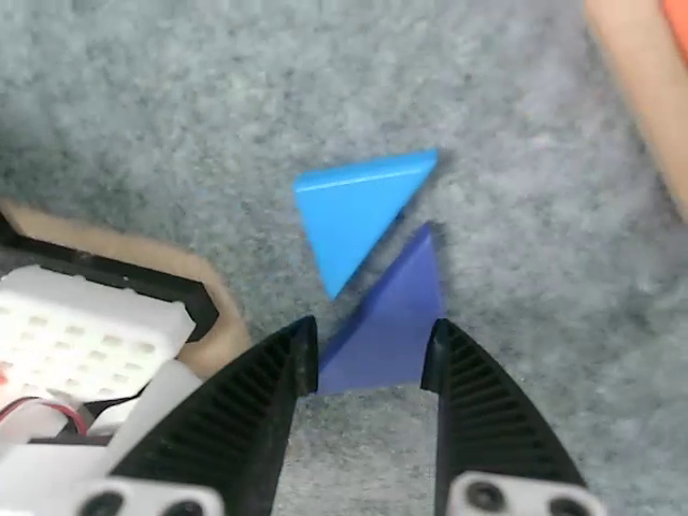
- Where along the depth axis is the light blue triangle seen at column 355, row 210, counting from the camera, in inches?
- 4.7 inches
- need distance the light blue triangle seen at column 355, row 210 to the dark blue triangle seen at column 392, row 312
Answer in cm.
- 3.5 centimetres
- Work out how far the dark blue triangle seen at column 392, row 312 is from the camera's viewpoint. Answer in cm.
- 13.8 centimetres
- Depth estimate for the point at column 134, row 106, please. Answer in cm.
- 12.0 centimetres
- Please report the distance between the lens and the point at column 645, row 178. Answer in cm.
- 11.1 centimetres
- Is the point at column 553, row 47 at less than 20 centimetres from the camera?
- Yes
